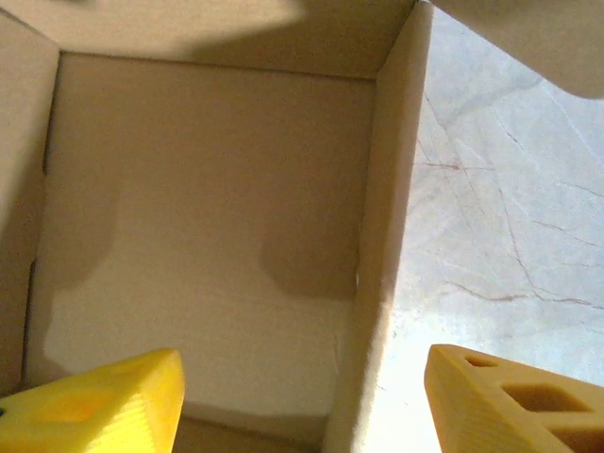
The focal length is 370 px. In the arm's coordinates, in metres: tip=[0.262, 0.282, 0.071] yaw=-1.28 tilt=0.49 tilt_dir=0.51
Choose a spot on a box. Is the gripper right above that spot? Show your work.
Box: pixel (208, 208)
Spot straight below the gripper: (319, 317)
Gap right in the image ≈ -0.046 m
Gap up in the image ≈ 0.045 m
Image right, in the arm's axes = (cos(yaw), sin(yaw)) = (cos(-1.28), sin(-1.28)) = (0.287, -0.958)
Image up, in the arm's axes = (-sin(yaw), cos(yaw)) = (0.958, 0.287)
Move = gap right · image right + gap up · image up = -0.046 · (0.287, -0.958) + 0.045 · (0.958, 0.287) = (0.030, 0.057) m
New position = tip + move = (0.262, 0.282) + (0.030, 0.057) = (0.292, 0.339) m
Length of the move = √(0.030² + 0.057²) = 0.064 m
Lined up (within 0.02 m)? 0.064 ≥ 0.02, so no
